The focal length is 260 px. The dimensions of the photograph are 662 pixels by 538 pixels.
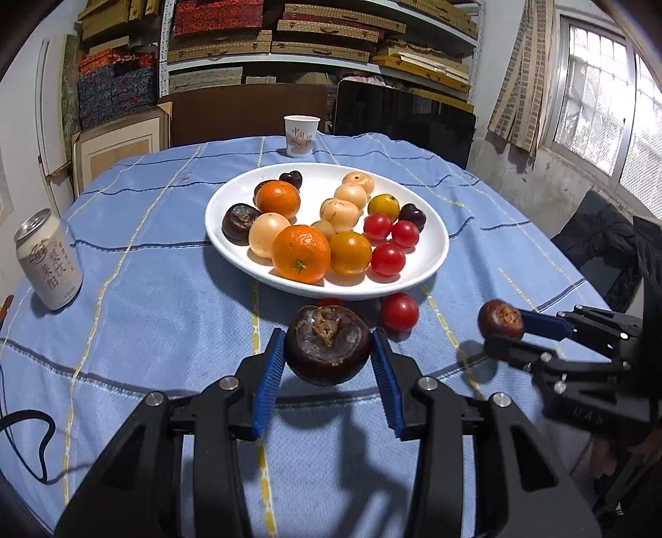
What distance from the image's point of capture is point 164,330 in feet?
0.54

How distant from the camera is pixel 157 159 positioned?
0.45 m

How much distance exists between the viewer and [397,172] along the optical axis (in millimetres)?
481

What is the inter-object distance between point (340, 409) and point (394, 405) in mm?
84

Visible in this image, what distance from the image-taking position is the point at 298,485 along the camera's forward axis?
10.3cm

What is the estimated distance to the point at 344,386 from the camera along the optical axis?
0.16 metres

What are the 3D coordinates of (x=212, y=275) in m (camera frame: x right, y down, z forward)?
(-0.105, 0.002, 0.216)

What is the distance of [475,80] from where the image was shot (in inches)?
47.31

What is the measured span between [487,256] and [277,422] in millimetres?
284

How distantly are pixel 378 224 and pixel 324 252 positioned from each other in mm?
92

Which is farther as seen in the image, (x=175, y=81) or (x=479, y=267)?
(x=175, y=81)

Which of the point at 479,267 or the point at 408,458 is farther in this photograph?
the point at 479,267

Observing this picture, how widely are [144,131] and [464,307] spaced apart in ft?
4.70

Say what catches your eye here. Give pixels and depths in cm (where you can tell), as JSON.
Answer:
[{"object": "white paper cup", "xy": [301, 136], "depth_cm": 44.7}, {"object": "white oval ceramic plate", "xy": [430, 265], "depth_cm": 21.0}, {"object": "white drink can", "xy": [49, 265]}, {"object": "blue checked cloth", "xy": [166, 315], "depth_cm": 17.5}]

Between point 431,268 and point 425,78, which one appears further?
point 425,78

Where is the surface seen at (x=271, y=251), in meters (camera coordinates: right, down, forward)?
(-0.042, -0.016, 0.188)

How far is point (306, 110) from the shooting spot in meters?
1.14

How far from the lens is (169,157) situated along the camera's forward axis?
0.46 meters
